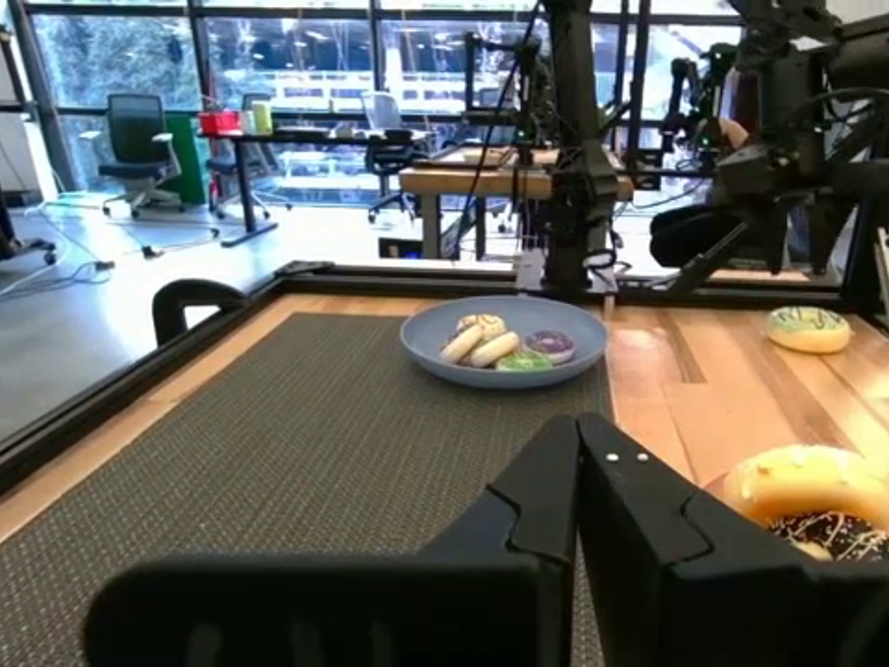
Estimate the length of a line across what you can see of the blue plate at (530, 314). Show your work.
Actual size ≈ 19.6 cm
Edge pixels: (402, 342), (606, 342)
Size in pixels = 606 - 402 = 204 px
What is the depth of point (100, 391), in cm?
48.2
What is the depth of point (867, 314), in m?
0.756
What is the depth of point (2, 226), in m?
3.558
